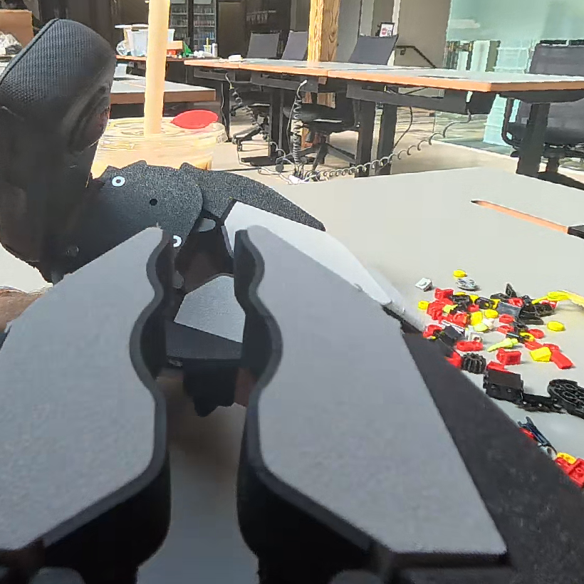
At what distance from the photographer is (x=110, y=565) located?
0.069 meters

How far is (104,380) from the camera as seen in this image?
0.081 metres

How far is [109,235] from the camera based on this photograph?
221 mm

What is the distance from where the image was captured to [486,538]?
70mm

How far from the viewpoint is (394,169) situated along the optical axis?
455.0 centimetres

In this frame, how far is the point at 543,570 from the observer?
6.7cm
